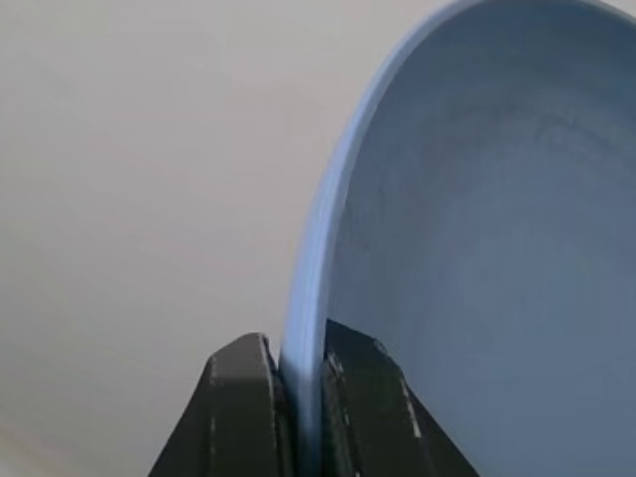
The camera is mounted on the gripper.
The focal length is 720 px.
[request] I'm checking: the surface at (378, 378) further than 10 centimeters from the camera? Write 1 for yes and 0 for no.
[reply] 0
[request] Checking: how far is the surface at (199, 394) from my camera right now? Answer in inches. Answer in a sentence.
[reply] From where the picture was taken, the surface at (199, 394) is about 3.0 inches away.
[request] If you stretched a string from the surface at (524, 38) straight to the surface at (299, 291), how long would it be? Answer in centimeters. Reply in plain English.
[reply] Straight-line distance, the surface at (524, 38) to the surface at (299, 291): 9.6 centimeters.
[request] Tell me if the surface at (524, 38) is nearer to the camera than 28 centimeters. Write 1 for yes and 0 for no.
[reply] 1
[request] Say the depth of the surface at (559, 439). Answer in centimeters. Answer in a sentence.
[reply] The surface at (559, 439) has a depth from the camera of 15.2 centimeters.
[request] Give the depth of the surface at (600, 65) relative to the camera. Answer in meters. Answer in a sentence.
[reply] Along the camera's viewing axis, the surface at (600, 65) is 0.178 meters out.
